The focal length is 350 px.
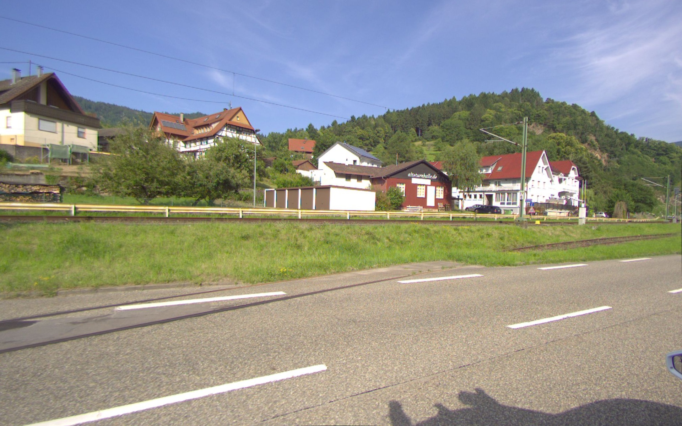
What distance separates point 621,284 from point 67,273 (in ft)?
40.9

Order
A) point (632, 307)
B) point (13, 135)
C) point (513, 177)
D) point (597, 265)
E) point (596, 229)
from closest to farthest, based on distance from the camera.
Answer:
point (632, 307)
point (597, 265)
point (596, 229)
point (13, 135)
point (513, 177)

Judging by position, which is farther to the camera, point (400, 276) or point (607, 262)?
point (607, 262)

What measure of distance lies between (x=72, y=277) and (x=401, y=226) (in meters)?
13.0

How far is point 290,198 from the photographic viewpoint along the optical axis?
3990 centimetres

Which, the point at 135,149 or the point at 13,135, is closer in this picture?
the point at 135,149

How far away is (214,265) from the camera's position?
8.47 meters

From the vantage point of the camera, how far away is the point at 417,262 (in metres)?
11.9

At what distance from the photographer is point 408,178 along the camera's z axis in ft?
178

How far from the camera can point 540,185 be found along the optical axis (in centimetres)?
6697

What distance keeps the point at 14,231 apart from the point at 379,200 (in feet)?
104

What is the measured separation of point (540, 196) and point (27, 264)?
244 feet

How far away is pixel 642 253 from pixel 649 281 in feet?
34.3

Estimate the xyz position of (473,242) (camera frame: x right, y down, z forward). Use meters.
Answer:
(6.66, 1.34, 17.94)

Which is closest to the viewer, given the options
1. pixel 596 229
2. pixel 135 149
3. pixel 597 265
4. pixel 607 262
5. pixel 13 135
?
pixel 597 265

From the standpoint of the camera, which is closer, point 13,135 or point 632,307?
point 632,307

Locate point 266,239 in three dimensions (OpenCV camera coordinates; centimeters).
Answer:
(-261, 78, 1185)

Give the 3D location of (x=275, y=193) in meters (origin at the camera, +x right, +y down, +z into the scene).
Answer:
(-8.44, -2.60, 43.18)

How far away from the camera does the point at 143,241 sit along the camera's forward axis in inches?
375

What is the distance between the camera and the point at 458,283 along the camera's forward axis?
8421mm

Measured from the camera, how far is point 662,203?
5709 cm

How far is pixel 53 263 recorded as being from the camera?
721 cm

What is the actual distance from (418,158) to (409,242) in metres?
42.0
